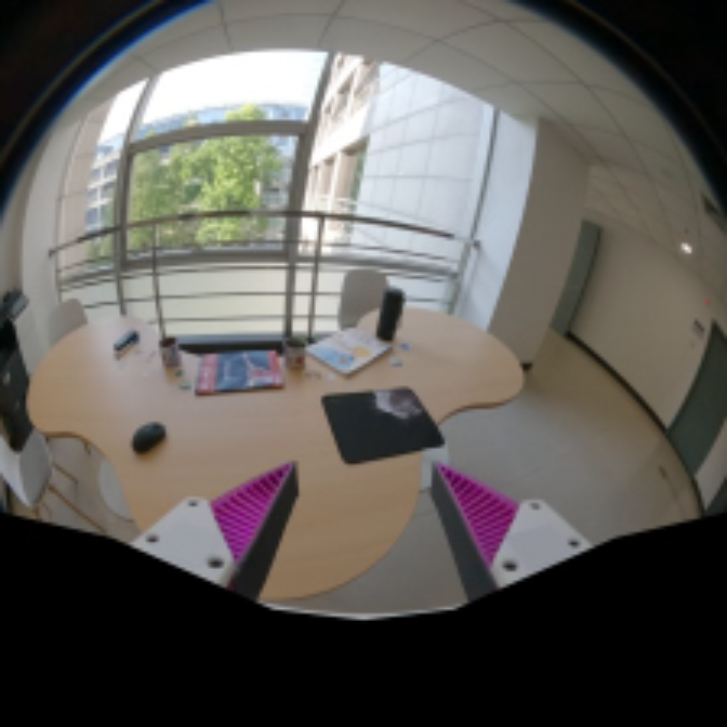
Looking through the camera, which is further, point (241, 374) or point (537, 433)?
point (537, 433)

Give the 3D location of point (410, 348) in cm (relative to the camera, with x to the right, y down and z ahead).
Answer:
(19.0, -5.6, 115.2)

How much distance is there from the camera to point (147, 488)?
0.440 m

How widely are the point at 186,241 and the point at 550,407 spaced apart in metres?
3.438

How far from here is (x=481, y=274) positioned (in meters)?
2.270

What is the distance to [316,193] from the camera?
189.7 centimetres

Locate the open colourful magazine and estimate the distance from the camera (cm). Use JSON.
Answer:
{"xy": [235, 374], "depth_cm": 82.6}

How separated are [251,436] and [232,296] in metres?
1.714

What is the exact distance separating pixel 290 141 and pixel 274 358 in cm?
169.1

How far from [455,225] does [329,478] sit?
266.7 cm

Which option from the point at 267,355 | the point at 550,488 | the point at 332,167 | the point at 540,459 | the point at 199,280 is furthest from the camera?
the point at 332,167

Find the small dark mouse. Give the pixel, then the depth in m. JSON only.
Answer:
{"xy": [147, 436], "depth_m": 0.523}

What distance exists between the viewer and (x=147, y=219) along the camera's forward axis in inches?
54.71

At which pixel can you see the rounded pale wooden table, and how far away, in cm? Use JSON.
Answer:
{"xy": [261, 439], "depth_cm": 64.9}

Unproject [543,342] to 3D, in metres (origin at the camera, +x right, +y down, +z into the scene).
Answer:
(2.718, -0.305, 3.673)

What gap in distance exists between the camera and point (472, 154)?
2041 mm

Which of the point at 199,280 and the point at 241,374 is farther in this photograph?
the point at 199,280

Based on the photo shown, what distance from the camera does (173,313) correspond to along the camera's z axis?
1.898m

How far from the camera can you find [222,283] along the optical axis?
193.4 centimetres

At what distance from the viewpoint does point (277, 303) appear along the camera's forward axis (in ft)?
7.175
